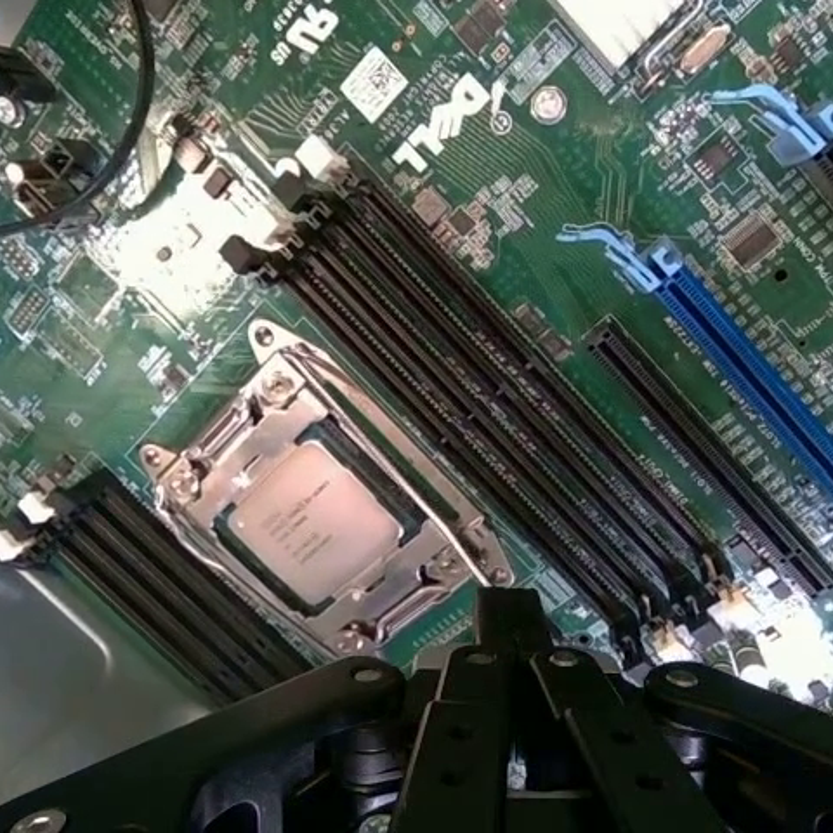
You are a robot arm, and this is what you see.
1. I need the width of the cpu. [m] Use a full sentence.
The span of the cpu from edge to edge is 0.04 metres.
